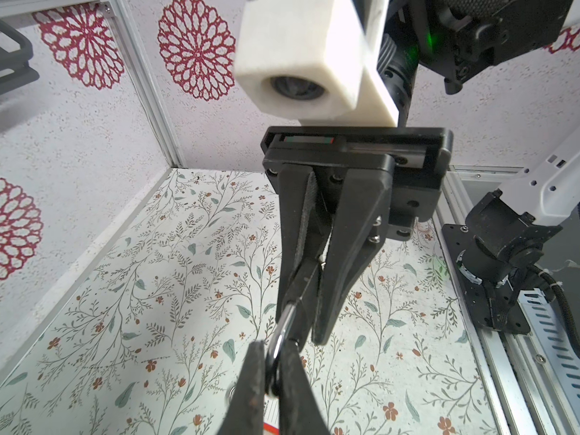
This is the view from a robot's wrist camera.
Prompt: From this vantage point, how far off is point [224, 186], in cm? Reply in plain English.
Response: Relative to the camera, point [224, 186] sits at a depth of 67.0 cm.

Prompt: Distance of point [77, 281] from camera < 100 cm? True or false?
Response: true

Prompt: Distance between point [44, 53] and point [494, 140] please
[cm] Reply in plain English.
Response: Going straight from point [44, 53] to point [494, 140] covers 96.7 cm.

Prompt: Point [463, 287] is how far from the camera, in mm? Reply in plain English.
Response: The depth of point [463, 287] is 433 mm.

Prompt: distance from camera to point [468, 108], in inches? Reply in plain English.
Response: Point [468, 108] sits 22.8 in from the camera.

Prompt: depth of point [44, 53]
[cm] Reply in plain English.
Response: From the viewpoint of this photo, point [44, 53] is 41.4 cm away.

